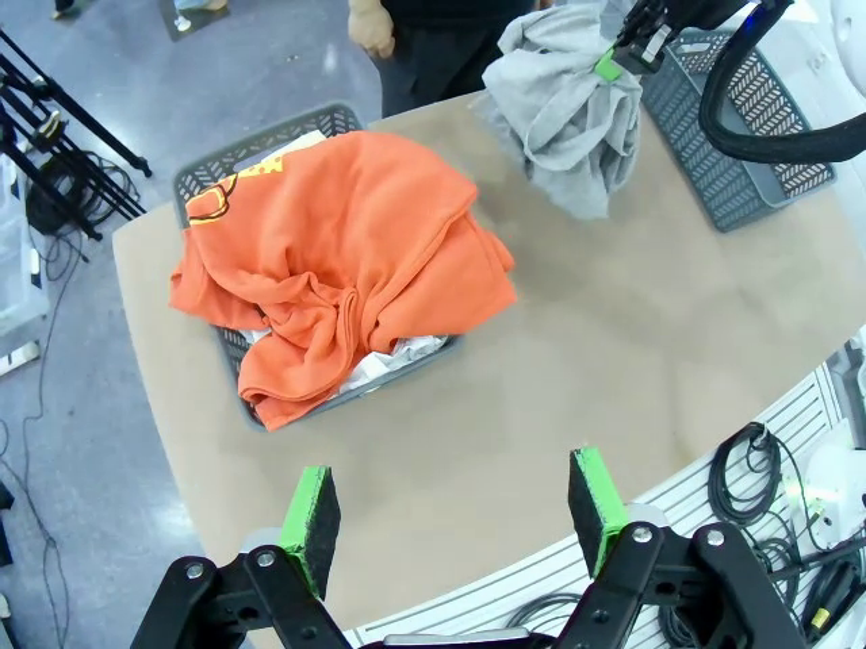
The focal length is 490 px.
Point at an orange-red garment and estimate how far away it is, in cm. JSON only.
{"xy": [338, 252], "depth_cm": 44.4}
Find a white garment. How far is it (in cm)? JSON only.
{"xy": [397, 363], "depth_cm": 44.8}
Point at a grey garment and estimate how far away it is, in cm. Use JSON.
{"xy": [568, 110], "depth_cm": 41.5}
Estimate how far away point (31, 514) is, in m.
1.24
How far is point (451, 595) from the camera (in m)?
0.65
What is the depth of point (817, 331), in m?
0.62
